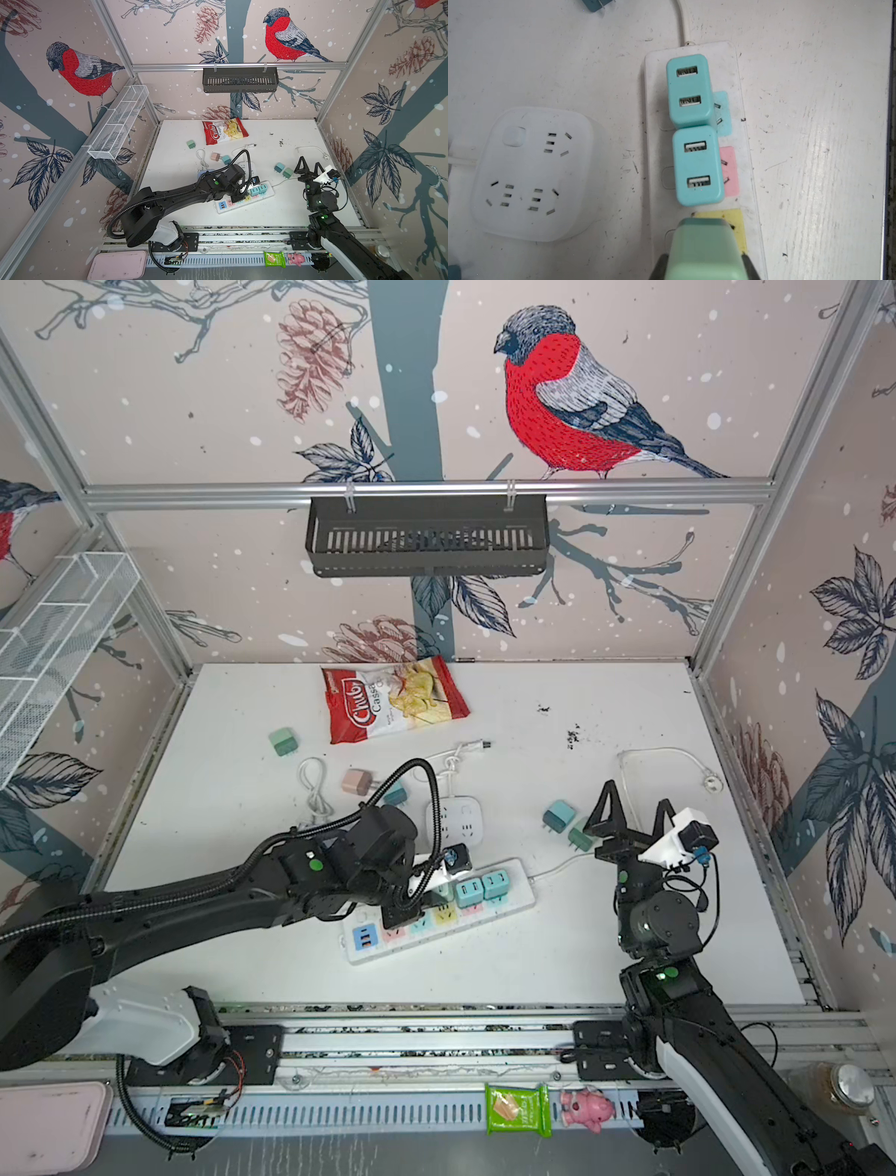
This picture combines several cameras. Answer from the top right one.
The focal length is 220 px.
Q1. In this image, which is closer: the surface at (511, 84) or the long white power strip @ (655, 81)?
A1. long white power strip @ (655, 81)

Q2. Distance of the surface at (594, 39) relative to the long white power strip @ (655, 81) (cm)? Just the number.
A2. 10.5

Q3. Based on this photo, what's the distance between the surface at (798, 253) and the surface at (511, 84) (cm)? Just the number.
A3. 31.1

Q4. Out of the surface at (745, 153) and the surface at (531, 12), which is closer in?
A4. surface at (745, 153)

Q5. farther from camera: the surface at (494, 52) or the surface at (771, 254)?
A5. surface at (494, 52)

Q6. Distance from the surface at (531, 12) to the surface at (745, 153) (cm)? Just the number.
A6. 27.7

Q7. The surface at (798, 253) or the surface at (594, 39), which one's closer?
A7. surface at (798, 253)

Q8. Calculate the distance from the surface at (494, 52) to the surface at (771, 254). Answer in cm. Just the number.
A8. 33.7

